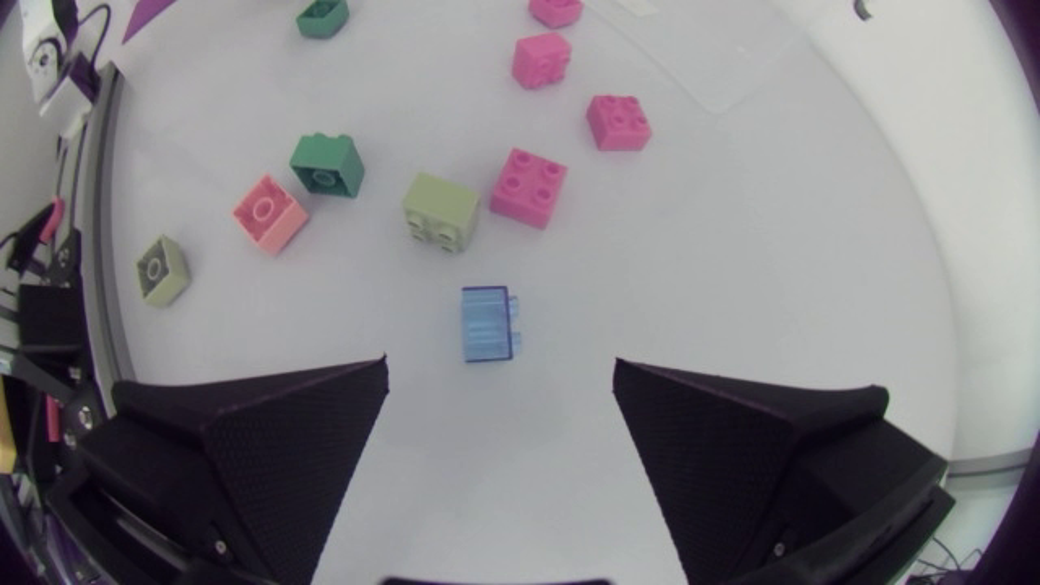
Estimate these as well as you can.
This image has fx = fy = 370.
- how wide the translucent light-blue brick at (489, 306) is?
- 19 millimeters
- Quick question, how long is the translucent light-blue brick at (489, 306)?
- 30 millimeters
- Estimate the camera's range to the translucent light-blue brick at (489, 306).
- 152 millimeters
